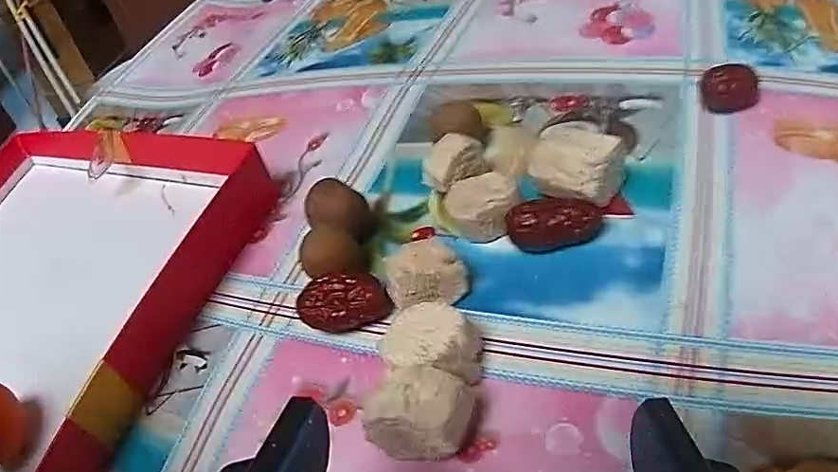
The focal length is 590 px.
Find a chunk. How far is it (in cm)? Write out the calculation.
Location: (419, 410)
Opposite edges: (362, 412), (472, 412)
Apparent size = 472 - 362 = 110 px
True size ~ 2.9 cm
Depth = focal length * true size / apparent size = 590 * 2.9 / 110 = 15.6 cm
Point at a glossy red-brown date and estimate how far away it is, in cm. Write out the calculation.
Location: (551, 223)
Opposite edges: (506, 233), (600, 210)
Apparent size = sqrt((600 - 506)**2 + (233 - 210)**2) = 97 px
True size ~ 3.2 cm
Depth = focal length * true size / apparent size = 590 * 3.2 / 97 = 19.5 cm
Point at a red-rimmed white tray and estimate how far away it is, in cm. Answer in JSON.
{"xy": [57, 282], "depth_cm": 24.0}
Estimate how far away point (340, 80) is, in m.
0.308
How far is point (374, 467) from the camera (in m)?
0.157
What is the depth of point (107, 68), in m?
1.785
